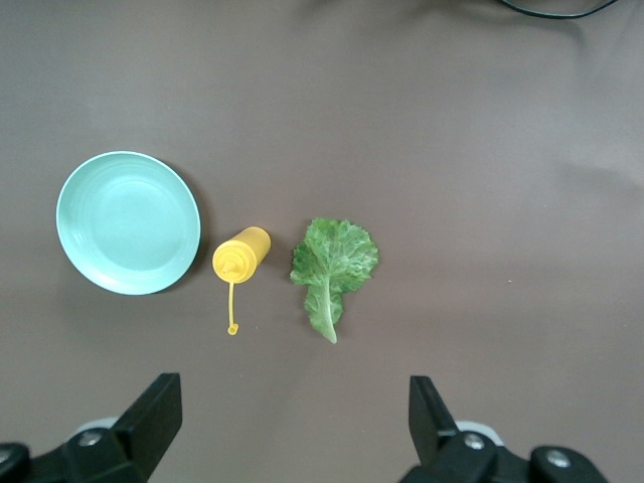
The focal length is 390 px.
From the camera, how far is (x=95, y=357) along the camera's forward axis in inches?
23.45

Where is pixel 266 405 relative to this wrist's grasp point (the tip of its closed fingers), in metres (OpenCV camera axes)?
(-0.080, 0.194, 0.444)

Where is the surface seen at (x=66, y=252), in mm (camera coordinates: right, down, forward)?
(-360, 13, 540)

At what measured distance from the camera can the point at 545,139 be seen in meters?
0.533

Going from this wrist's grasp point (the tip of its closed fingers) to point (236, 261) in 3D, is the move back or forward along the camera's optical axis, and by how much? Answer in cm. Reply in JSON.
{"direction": "forward", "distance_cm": 24.6}

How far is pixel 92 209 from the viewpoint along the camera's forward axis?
549mm

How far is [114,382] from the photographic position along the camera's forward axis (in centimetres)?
60.2

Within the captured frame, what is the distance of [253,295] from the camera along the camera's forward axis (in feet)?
1.888

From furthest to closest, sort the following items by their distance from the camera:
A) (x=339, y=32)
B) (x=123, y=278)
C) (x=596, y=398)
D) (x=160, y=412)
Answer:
(x=596, y=398)
(x=123, y=278)
(x=339, y=32)
(x=160, y=412)

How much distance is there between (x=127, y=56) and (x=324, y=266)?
0.388 m

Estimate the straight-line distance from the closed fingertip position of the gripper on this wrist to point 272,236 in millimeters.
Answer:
407

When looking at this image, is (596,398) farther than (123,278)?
Yes

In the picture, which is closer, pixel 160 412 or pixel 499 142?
pixel 160 412

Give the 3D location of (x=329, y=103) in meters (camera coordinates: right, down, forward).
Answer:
(0.007, -0.189, 0.526)

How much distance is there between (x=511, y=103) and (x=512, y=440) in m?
0.515

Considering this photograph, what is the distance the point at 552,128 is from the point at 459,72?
0.495 ft

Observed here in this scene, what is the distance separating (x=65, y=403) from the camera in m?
0.609

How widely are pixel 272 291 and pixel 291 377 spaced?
14.1cm

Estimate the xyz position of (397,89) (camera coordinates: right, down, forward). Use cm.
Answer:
(9.9, -20.7, 52.2)

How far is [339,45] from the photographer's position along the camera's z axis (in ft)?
1.684

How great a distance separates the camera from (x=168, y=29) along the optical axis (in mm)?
511

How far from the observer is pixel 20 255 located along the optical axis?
1.862 ft

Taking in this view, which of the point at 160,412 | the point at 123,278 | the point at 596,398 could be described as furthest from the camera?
the point at 596,398

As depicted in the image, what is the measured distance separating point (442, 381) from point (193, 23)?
0.622 metres

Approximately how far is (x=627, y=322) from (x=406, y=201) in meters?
0.385

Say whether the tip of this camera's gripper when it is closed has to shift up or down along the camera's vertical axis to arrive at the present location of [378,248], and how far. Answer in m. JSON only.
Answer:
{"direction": "up", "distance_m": 0.052}

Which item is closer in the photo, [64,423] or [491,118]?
[491,118]
